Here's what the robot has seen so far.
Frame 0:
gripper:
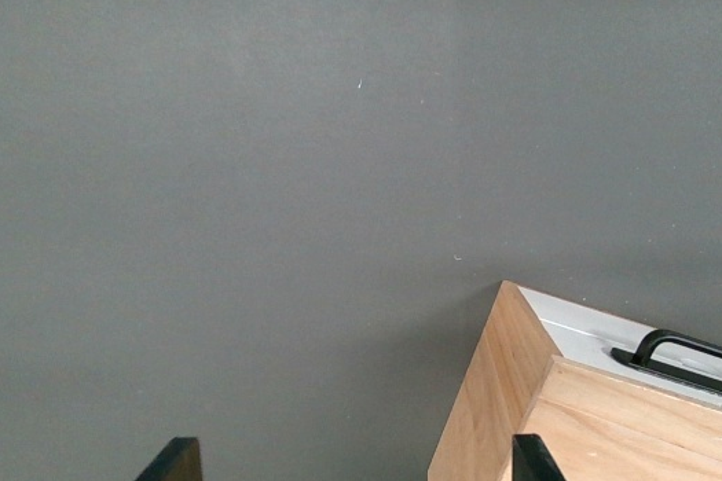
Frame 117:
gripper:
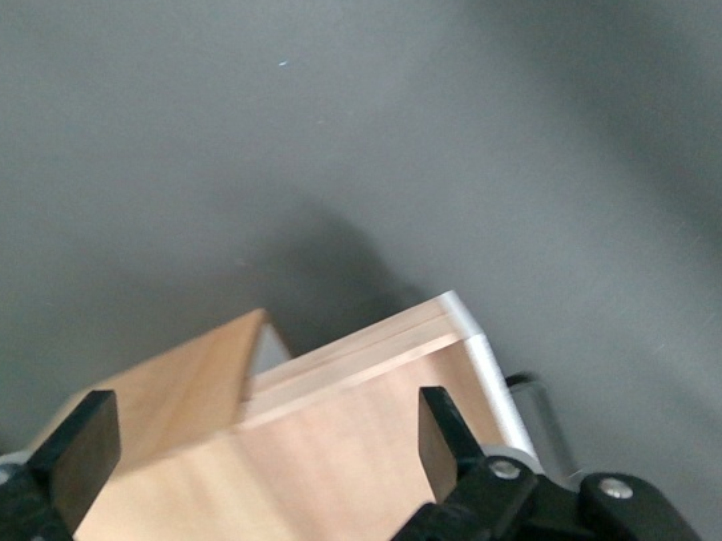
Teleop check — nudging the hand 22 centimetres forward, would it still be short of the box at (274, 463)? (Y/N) Y.
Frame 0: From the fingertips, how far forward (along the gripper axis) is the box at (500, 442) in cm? 25.9 centimetres.
